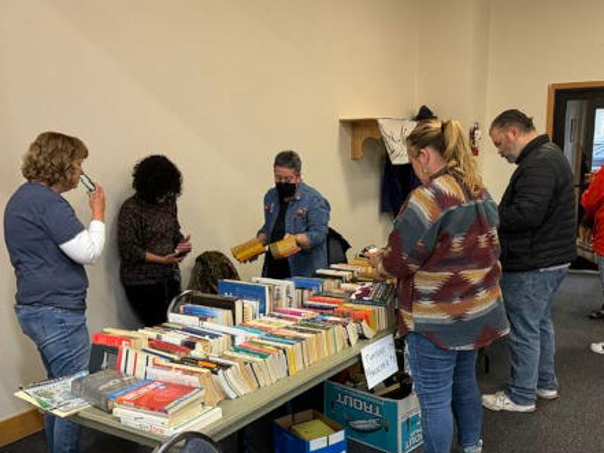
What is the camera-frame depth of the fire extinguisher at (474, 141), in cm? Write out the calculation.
Edges: (475, 122), (474, 156)
Actual span across the view ≈ 37.7 cm
Span in pixels = √((475 − 474)² + (156 − 122)²) = 34 px
Focal length ≈ 630 px
Distance = focal length × actual span ÷ span in pixels = 630 × 37.7 ÷ 34 = 698.6 cm
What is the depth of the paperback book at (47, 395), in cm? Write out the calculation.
Edges: (14, 392), (87, 376)
Actual span across the view ≈ 23.8 cm
Span in pixels = √((87 − 14)² + (392 − 376)²) = 75 px
Distance = focal length × actual span ÷ span in pixels = 630 × 23.8 ÷ 75 = 199.9 cm
